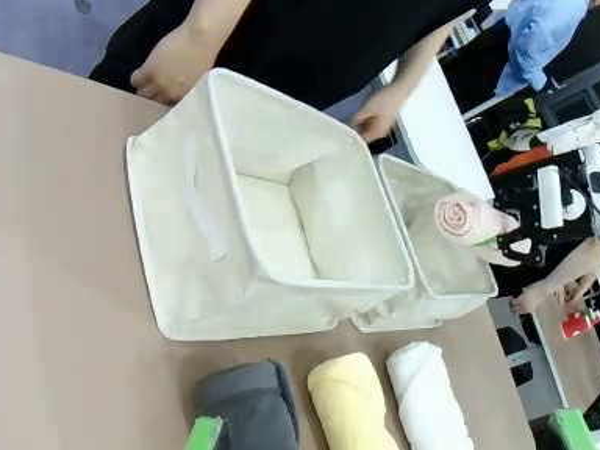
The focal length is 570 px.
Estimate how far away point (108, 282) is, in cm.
45.4
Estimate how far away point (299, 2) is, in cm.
66.0
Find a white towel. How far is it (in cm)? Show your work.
Location: (430, 411)
Opposite edges: (403, 428), (460, 408)
Size in pixels = sqrt((460 - 403)^2 + (428 - 408)^2) = 60 px
Real size: about 8.4 cm
Depth = focal length * real size / size in pixels = 570 * 8.4 / 60 = 79.8 cm
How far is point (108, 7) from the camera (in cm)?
167.6
